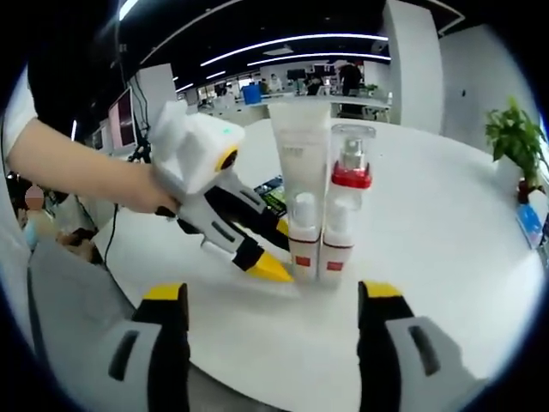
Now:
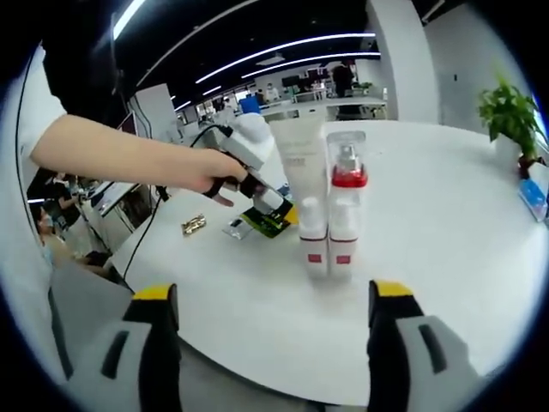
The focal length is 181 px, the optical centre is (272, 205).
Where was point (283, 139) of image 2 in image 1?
[281, 125]
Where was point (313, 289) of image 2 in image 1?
[298, 293]
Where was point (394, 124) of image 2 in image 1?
[398, 129]
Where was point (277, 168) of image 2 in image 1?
[271, 158]
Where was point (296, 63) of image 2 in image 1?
[304, 57]
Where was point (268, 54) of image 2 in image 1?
[277, 45]
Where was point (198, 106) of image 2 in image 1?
[200, 90]
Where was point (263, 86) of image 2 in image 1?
[267, 76]
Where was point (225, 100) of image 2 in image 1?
[227, 86]
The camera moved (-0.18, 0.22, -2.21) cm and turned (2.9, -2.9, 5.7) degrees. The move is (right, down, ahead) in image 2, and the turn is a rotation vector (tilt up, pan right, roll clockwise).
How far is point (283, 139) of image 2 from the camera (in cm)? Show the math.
In image 1: (281, 125)
Lens distortion: too large to triangulate
Depth ≈ 18.2 cm
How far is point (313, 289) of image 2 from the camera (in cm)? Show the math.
In image 1: (298, 293)
Lens distortion: too large to triangulate
Depth ≈ 20.8 cm
